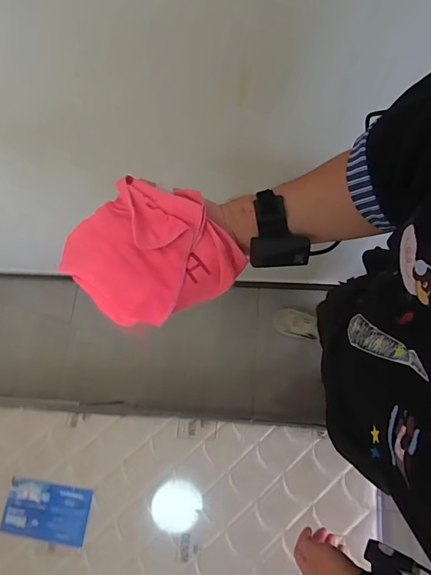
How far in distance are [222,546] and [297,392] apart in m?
0.954

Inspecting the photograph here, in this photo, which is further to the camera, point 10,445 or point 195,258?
point 10,445

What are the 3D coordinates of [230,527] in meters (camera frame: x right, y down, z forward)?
(0.042, 0.641, 1.078)

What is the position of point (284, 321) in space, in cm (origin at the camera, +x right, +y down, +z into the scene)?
(27.9, 13.3, 157.5)

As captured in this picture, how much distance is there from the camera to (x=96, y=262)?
1.454 ft

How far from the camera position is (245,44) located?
545 millimetres

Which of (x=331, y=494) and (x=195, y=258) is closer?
(x=195, y=258)

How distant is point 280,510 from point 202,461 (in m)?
0.245

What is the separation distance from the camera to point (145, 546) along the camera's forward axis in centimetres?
109.6

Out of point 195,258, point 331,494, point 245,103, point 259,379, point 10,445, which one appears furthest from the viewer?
point 259,379

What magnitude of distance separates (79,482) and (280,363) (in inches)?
41.25

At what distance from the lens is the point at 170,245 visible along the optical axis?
0.471 m

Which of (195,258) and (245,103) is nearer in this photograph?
(195,258)

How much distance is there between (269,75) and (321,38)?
0.095m

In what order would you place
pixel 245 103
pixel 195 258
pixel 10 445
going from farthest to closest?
pixel 10 445 → pixel 245 103 → pixel 195 258

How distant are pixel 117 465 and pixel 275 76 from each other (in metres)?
1.054

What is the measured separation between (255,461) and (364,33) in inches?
40.12

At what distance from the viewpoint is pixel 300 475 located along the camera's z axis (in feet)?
3.568

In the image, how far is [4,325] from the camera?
2.074 meters

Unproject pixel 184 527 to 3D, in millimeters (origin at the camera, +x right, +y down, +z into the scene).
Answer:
(-80, 641, 1087)

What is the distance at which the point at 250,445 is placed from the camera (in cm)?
111.7

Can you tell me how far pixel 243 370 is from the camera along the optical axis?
79.43 inches

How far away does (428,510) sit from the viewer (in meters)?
0.302
